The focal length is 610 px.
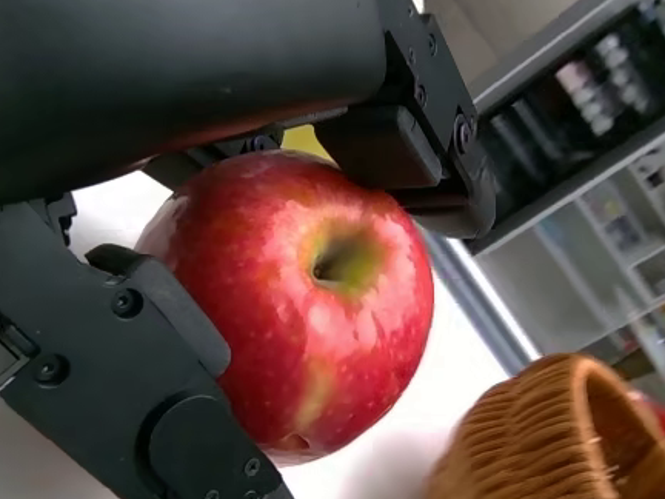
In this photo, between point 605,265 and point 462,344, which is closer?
point 462,344

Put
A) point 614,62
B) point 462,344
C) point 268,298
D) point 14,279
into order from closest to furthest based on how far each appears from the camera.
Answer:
point 14,279
point 268,298
point 462,344
point 614,62

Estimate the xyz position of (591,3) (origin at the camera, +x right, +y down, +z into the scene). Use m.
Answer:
(1.312, -1.245, 2.987)

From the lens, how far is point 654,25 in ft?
9.989

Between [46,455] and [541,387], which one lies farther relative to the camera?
[541,387]

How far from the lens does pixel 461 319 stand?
0.496 m

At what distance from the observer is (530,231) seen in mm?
3451

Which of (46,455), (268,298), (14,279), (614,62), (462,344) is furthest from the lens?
(614,62)

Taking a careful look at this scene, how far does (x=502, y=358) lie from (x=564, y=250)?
3172mm

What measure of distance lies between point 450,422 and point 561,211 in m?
3.288

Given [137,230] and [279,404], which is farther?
[137,230]

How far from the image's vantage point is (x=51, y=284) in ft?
0.268

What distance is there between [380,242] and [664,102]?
3.593 metres

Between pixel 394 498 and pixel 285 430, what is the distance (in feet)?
0.522

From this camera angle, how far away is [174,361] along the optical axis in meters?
0.095

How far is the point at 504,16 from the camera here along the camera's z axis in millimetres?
2753

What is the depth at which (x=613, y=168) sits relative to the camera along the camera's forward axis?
10.514ft

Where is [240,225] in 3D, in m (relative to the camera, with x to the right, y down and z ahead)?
(-0.018, -0.005, 0.125)

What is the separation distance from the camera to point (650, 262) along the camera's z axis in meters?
3.370

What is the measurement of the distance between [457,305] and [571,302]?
10.813 ft

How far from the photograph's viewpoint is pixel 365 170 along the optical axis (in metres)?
0.140

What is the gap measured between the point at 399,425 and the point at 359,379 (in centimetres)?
18.7

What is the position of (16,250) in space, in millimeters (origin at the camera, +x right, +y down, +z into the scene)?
(-39, 0, 78)
